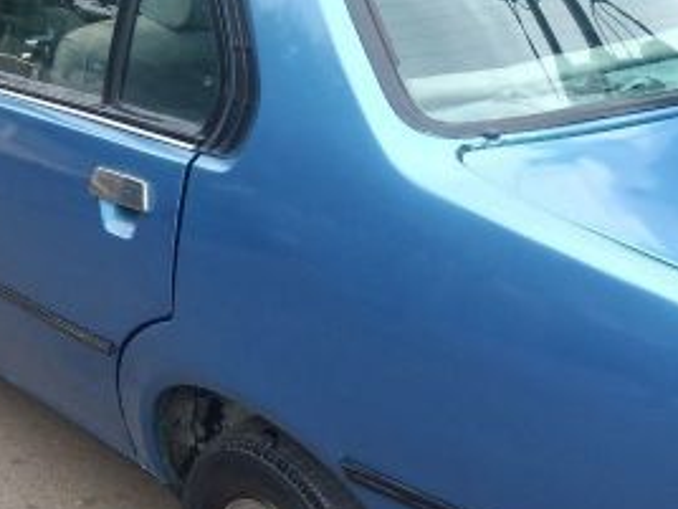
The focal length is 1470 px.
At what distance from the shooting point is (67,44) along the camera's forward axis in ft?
10.7

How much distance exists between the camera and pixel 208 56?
9.03 ft

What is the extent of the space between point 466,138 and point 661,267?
1.59 ft

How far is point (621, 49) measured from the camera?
262cm

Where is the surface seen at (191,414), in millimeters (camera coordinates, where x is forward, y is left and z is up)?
(3064, 302, -329)

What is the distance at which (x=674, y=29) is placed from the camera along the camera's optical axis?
2717 mm

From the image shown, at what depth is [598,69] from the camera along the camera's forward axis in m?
2.56

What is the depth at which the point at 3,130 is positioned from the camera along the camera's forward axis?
10.9ft

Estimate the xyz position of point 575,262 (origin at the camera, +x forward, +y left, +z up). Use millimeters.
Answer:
(2022, -329, -10)

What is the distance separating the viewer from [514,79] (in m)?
2.50

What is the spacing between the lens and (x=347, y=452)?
2.40m

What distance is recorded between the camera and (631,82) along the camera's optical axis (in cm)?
255

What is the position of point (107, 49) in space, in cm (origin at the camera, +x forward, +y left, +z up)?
(309, 47, 42)
